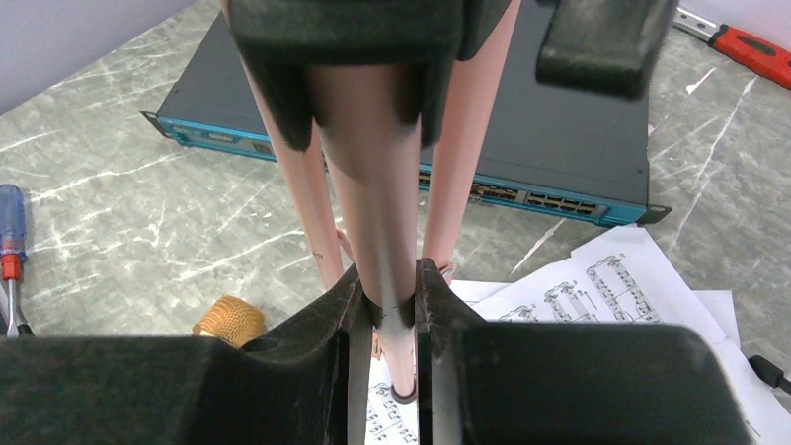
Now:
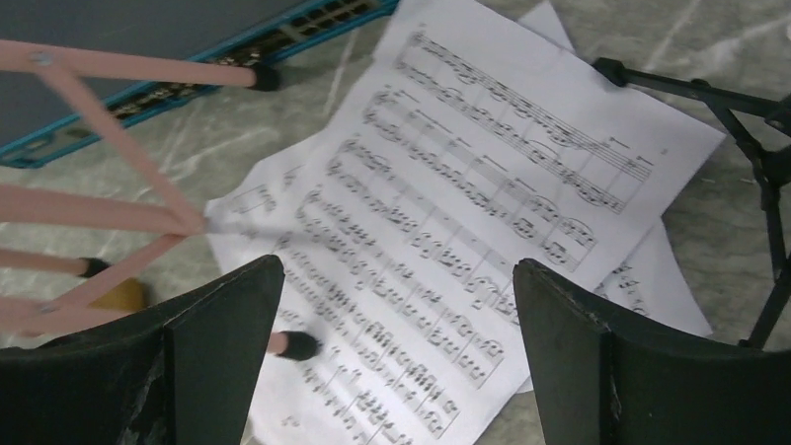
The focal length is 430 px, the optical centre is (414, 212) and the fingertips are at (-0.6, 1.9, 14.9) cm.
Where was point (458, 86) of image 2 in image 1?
[634, 315]
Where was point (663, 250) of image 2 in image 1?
out of view
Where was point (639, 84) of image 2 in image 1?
[783, 389]
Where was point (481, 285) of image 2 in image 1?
out of view
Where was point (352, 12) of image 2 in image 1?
[576, 210]
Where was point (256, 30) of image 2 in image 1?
[505, 183]
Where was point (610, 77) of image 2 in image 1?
[764, 376]
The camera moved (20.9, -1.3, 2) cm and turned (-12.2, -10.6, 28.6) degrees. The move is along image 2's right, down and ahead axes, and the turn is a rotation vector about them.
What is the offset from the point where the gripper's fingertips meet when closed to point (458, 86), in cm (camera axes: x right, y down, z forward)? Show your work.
Same point in image 1: (634, 315)
Lens distortion: small
Corrected for the turn = (634, 315) rotated by (12.2, 10.6, -28.6) degrees = (746, 79)
Shift in x = 746 - 458 = 288 px
Pixels from centre = 746 - 414 = 332 px
Depth = (focal length * move right - pixels from centre * move ahead) / shift = (430 * 20.9 - 332 * 2) / 288 = (8987 - 664) / 288 = 8323 / 288 = 28.9 cm
Right of the camera = (x - centre x) * depth / focal length = (458 - 414) * 28.9 / 430 = 3.0 cm
Down from the camera = (y - centre y) * depth / focal length = (86 - 212) * 28.9 / 430 = -8.5 cm
Offset = (right, down, depth) - fingertips = (3.0, -8.5, 28.9) - (-0.6, 1.9, 14.9) = (3.6, -10.4, 14.0) cm
Would the fingertips close on that exact spot? no
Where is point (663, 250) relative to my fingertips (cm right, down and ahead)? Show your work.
Same point in image 1: out of view, so can't triangulate
Depth: about 22.7 cm
Right of the camera = (x - centre x) * depth / focal length = (663 - 414) * 22.7 / 430 = 13.1 cm
Down from the camera = (y - centre y) * depth / focal length = (250 - 212) * 22.7 / 430 = 2.0 cm
Offset = (right, down, depth) - fingertips = (13.1, 2.0, 22.7) - (-0.6, 1.9, 14.9) = (13.7, 0.1, 7.8) cm
Would the fingertips close on that exact spot? no
